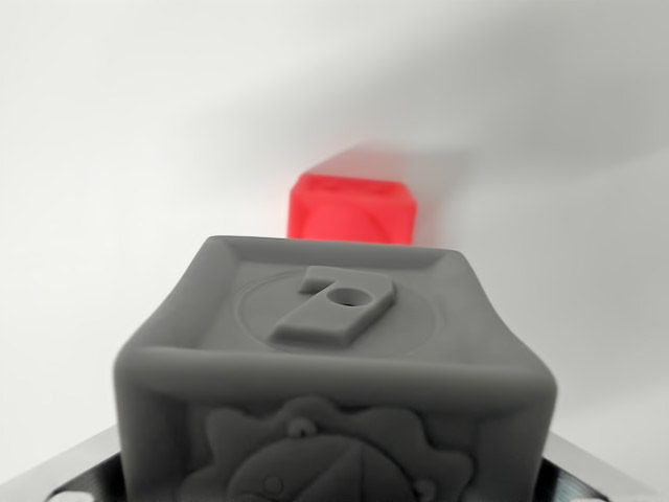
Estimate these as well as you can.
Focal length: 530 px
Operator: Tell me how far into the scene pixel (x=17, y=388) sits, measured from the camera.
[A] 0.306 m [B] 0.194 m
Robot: [A] 0.306 m
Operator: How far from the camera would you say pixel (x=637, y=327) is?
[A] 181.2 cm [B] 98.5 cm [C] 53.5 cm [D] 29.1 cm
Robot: [D] 29.1 cm
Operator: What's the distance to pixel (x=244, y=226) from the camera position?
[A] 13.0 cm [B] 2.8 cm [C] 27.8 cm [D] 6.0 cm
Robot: [C] 27.8 cm
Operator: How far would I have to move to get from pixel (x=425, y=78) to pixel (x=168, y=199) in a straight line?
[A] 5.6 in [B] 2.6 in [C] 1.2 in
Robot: [A] 5.6 in
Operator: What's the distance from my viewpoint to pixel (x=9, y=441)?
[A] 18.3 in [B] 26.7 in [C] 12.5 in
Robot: [C] 12.5 in
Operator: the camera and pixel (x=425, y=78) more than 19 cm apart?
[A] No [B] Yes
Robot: [B] Yes
